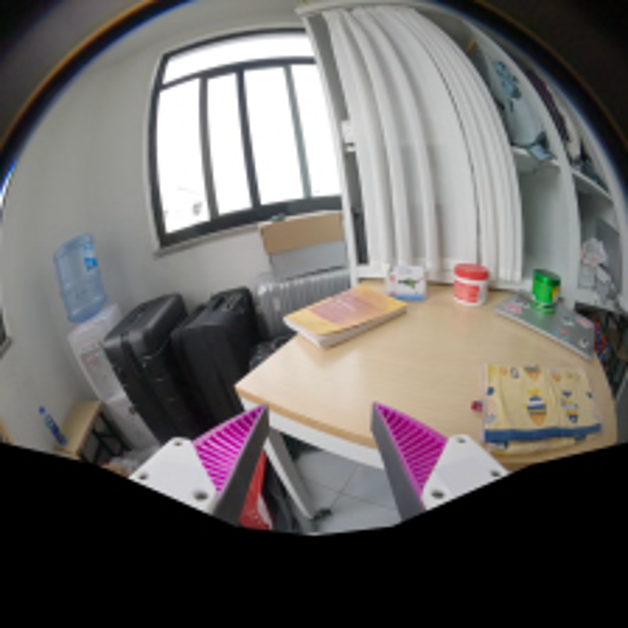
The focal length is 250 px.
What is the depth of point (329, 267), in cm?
102.0
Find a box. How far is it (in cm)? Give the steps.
Location: (309, 242)
Edge pixels: (299, 218), (310, 270)
Apparent size = sqrt((310 - 299)^2 + (270 - 218)^2) = 53 px
True size ≈ 21.8 cm
Depth = focal length * true size / apparent size = 250 * 21.8 / 53 = 102.8 cm
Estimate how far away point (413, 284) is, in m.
0.582
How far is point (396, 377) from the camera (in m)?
0.350
